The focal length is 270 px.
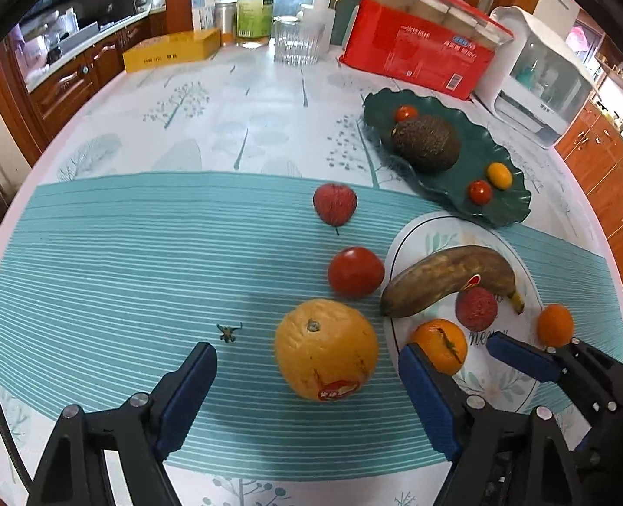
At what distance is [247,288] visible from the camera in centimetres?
17.3

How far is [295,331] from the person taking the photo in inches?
4.74

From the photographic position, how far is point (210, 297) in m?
0.17

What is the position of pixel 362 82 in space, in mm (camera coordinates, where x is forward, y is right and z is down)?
(374, 86, -286)

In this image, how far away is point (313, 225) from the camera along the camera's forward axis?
0.678 feet

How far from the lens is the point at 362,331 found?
0.385 ft

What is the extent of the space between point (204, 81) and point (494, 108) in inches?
23.26

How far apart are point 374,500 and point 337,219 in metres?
0.20

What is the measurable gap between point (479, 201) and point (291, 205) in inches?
7.76

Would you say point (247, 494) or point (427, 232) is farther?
point (427, 232)

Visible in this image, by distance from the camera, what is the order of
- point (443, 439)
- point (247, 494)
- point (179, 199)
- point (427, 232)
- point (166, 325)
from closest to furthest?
point (443, 439) < point (247, 494) < point (166, 325) < point (179, 199) < point (427, 232)

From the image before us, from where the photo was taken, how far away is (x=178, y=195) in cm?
20.4

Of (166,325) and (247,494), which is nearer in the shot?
(247,494)

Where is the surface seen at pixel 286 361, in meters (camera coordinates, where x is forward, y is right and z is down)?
(0.116, -0.012, 0.050)

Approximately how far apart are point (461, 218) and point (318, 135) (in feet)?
0.57

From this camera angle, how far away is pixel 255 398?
0.456 feet

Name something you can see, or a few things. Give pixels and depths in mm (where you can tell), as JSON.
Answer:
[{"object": "large orange", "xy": [326, 348], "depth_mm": 110}, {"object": "red package", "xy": [419, 56]}, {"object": "tomato", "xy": [356, 271], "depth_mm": 163}]

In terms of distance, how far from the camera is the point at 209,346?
0.10 m
